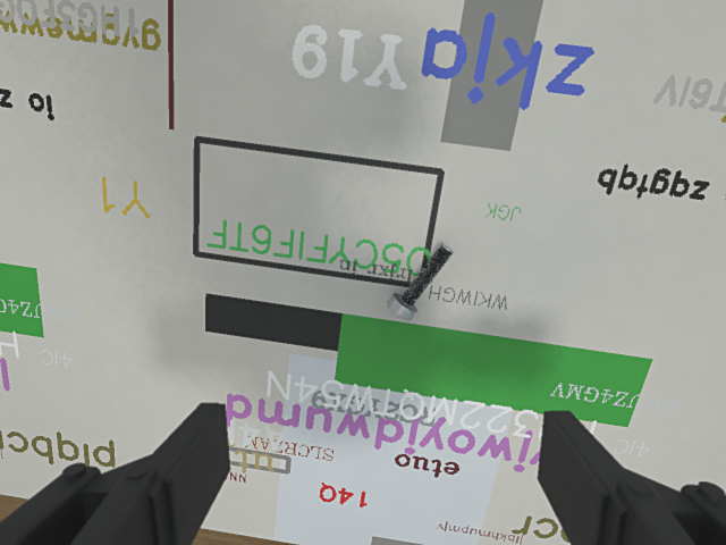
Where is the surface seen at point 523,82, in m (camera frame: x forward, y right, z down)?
(0.188, 0.072, -0.085)

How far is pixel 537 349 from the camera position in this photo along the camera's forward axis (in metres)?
0.224

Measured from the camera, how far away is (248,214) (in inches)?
8.48

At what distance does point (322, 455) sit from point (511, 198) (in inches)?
7.19

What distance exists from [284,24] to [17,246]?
0.186 metres

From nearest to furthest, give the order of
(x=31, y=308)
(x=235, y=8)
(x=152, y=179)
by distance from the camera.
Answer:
1. (x=235, y=8)
2. (x=152, y=179)
3. (x=31, y=308)

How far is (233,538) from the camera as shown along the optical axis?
1447mm

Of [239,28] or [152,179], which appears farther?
[152,179]

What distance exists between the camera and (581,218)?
203mm

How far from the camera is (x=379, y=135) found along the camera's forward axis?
0.655ft

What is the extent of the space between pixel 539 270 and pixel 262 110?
15.7 centimetres

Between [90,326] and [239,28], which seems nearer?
[239,28]

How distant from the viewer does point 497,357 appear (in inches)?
8.96

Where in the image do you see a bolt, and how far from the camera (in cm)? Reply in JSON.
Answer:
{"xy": [418, 285], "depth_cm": 20.9}

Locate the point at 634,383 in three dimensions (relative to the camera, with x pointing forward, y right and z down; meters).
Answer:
(0.226, 0.146, 0.059)

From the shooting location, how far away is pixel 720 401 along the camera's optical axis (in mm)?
225

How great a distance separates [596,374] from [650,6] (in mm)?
173

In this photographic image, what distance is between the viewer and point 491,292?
0.713 ft
